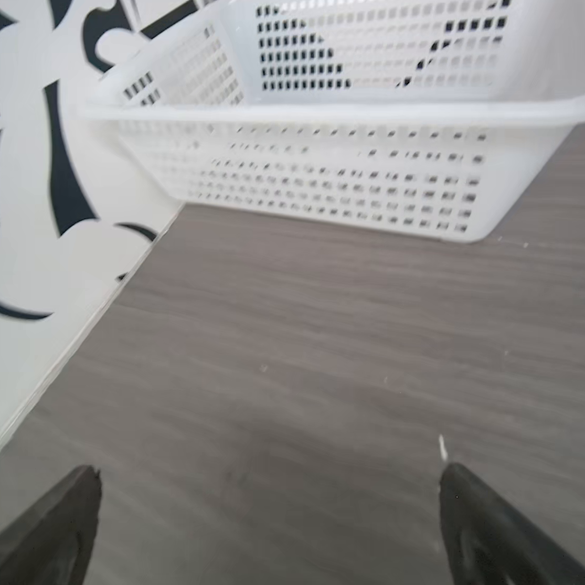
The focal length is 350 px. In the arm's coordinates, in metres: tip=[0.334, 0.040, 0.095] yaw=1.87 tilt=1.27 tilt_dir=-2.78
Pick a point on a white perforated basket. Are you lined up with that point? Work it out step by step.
White perforated basket: at (321, 181)
Spot straight below the gripper: (296, 562)
Offset right in the picture: about 0.041 m
Offset up in the picture: about 0.194 m
Picture right, in the arm's axes = (cos(yaw), sin(yaw)) = (cos(1.87), sin(1.87)) = (-0.295, 0.956)
Picture up, in the arm's axes = (-sin(yaw), cos(yaw)) = (-0.956, -0.295)
Move = offset right * picture right + offset up * picture up = 0.041 * (-0.295, 0.956) + 0.194 * (-0.956, -0.295) = (-0.198, -0.018) m
New position = tip + move = (0.334, 0.040) + (-0.198, -0.018) = (0.136, 0.022) m
Distance to move = sqrt((-0.198)^2 + (-0.018)^2) = 0.199 m
Lined up (within 0.02 m)? 0.199 >= 0.02, so no
